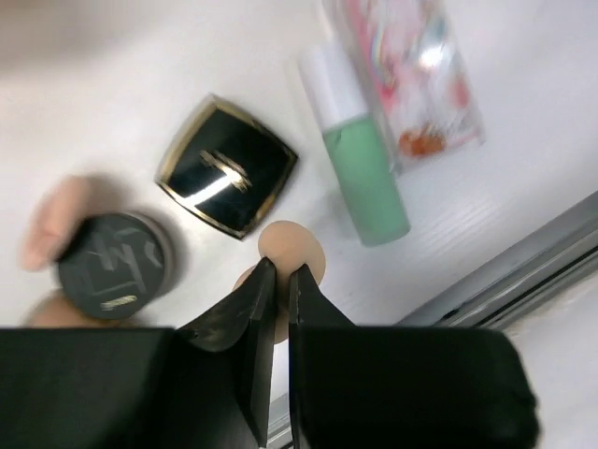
[request] Which of the two, the beige sponge seen at [304, 245] or pixel [496, 155], is further from the camera?
(1) pixel [496, 155] (2) the beige sponge seen at [304, 245]
[reply] (1) pixel [496, 155]
[request] camera to pixel [333, 72] distance pls
(1) 4.0 inches (2) 2.1 inches (3) 7.9 inches (4) 15.4 inches
[reply] (3) 7.9 inches
[request] What depth does the camera see pixel [576, 15] at?
(1) 91.7 inches (2) 8.9 inches (3) 19.4 inches (4) 42.1 inches
[reply] (2) 8.9 inches
[request] How far is pixel [27, 434] from where the picture was taken?
(1) 1.1 inches (2) 0.3 inches (3) 0.7 inches (4) 0.5 inches
[reply] (1) 1.1 inches
[request] In three-dimensional space, how far apart are the beige sponge seen at [304, 245] and pixel [333, 72]?
(1) 3.9 inches (2) 1.4 inches (3) 6.5 inches (4) 2.4 inches
[reply] (1) 3.9 inches
[request] Distance of pixel [222, 213] from the lens?
(1) 4.6 inches (2) 15.8 inches (3) 8.5 inches (4) 2.5 inches
[reply] (3) 8.5 inches
[request] At what distance from the camera does pixel [252, 116] appear?
(1) 19.2 inches (2) 8.9 inches
[reply] (2) 8.9 inches
